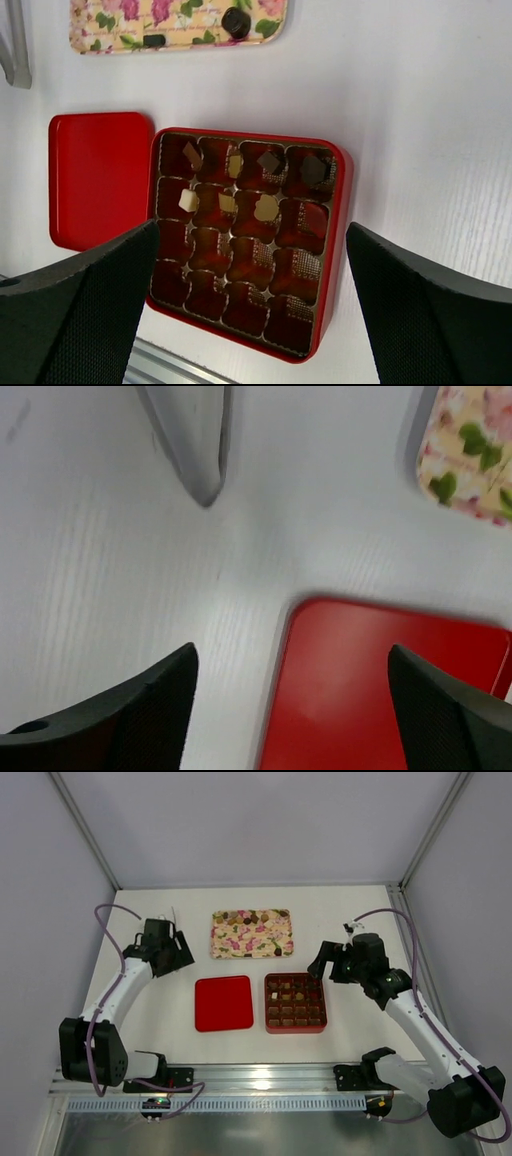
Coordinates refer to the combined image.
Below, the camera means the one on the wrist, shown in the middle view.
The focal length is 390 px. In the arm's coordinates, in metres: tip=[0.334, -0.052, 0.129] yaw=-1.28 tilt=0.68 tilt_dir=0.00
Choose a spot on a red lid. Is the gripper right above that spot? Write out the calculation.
Red lid: at (380, 725)
Spot straight below the gripper: (255, 598)
Gap right in the image ≈ 0.094 m
Gap up in the image ≈ -0.107 m
Image right, in the arm's axes = (cos(yaw), sin(yaw)) = (cos(-1.28), sin(-1.28)) = (0.287, -0.958)
Image up, in the arm's axes = (-sin(yaw), cos(yaw)) = (0.958, 0.287)
Move = gap right * image right + gap up * image up = 0.094 * (0.287, -0.958) + (-0.107) * (0.958, 0.287) = (-0.076, -0.121) m
Goal = tip + move = (0.334, -0.052) + (-0.076, -0.121) = (0.258, -0.173) m
Length of the move = sqrt((-0.076)^2 + (-0.121)^2) = 0.143 m
Lined up (within 0.02 m)? 0.143 >= 0.02, so no
